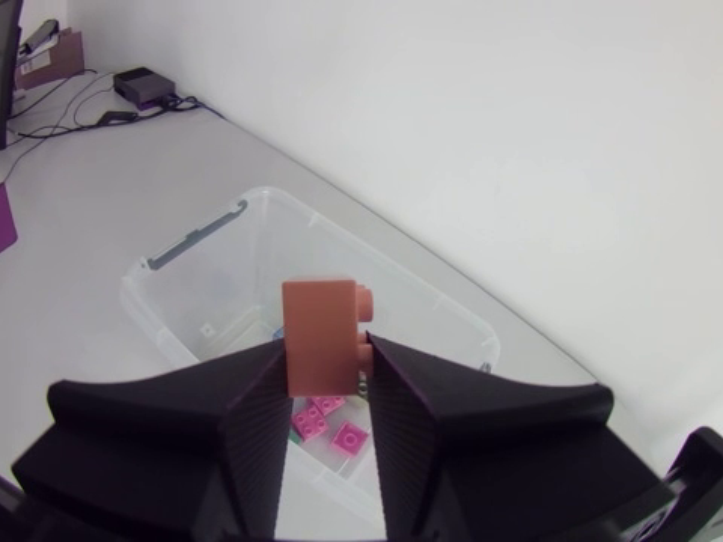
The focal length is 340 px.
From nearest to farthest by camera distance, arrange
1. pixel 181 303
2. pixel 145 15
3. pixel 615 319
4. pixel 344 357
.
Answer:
pixel 344 357
pixel 181 303
pixel 615 319
pixel 145 15

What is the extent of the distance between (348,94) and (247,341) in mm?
443

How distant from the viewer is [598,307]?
47.4cm

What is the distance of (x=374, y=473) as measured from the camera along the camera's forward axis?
1.126 feet

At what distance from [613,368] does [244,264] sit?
0.65 metres

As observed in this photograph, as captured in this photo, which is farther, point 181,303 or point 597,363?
point 597,363

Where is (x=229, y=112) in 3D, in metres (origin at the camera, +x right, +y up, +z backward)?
(-0.327, 0.399, -0.749)

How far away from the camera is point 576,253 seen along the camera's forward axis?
1.510ft

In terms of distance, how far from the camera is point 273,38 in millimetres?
560

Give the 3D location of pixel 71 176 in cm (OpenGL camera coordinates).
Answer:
(-59.2, 18.7, -49.6)

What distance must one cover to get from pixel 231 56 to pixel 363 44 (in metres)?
0.38

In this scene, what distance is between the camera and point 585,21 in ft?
0.91

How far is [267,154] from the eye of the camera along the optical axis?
694mm

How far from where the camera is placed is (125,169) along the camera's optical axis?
21.67 inches

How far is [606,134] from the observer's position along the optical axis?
0.35 meters

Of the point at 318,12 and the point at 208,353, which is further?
the point at 318,12

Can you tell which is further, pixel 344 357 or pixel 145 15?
pixel 145 15

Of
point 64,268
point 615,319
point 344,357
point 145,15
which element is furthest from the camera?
point 145,15

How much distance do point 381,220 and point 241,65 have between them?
0.48 meters

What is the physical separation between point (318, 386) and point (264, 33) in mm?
725

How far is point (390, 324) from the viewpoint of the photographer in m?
0.34

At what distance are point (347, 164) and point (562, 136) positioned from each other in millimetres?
397

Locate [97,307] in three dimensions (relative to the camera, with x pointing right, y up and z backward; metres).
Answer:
(-0.358, -0.056, -0.364)
